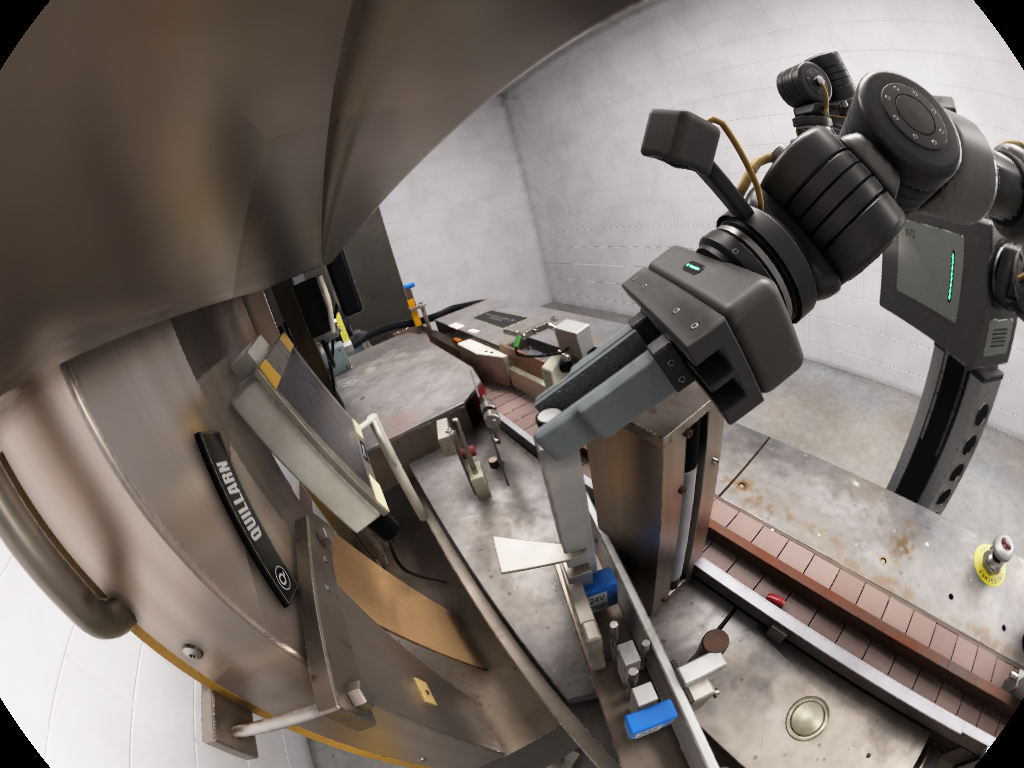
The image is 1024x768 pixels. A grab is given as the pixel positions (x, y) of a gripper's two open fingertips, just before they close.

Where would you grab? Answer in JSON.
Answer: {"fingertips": [[975, 547], [1009, 573]]}

